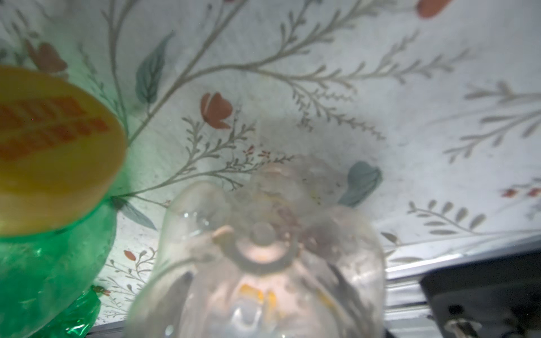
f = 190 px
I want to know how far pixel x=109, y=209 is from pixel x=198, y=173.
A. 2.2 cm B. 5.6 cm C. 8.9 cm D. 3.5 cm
B. 5.6 cm
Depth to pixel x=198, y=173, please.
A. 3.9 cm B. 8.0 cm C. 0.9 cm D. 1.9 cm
B. 8.0 cm
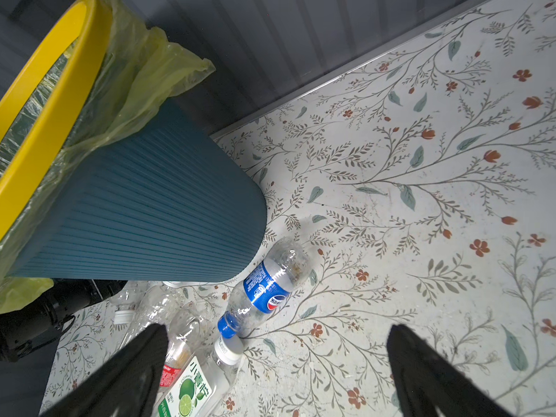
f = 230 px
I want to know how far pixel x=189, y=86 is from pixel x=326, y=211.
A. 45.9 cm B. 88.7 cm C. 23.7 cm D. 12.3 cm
C. 23.7 cm
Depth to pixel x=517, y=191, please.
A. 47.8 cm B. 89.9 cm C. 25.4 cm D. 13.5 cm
C. 25.4 cm
